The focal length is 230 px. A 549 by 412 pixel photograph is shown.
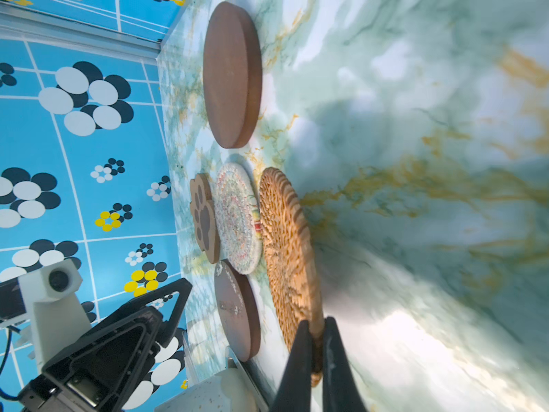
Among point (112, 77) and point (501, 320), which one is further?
point (112, 77)

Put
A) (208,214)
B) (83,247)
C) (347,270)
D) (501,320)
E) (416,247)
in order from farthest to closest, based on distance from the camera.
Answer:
(83,247)
(208,214)
(347,270)
(416,247)
(501,320)

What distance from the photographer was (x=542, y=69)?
51mm

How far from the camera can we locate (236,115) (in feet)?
0.645

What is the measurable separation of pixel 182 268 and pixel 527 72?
660 mm

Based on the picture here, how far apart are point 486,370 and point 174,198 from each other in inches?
23.22

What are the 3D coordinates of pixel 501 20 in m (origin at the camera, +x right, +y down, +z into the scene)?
(0.067, -0.052, 0.056)

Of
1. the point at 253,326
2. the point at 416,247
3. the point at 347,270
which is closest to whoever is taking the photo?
the point at 416,247

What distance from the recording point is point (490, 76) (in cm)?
6.0

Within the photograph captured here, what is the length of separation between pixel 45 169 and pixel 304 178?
0.634 meters

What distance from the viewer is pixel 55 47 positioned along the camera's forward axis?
0.521 meters

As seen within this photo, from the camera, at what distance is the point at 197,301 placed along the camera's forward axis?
1.675 ft

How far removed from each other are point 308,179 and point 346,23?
78mm

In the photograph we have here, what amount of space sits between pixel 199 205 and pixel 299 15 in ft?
0.911

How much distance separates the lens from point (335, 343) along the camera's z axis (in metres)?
0.073

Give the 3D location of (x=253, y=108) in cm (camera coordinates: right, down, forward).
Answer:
(-1.5, -7.2, 18.4)

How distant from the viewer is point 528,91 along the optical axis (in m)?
0.053

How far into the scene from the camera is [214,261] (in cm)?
33.8

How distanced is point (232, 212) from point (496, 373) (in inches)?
8.64

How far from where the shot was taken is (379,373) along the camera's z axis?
0.114 meters

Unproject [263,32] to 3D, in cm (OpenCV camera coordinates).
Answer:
(-0.7, -11.8, 16.7)
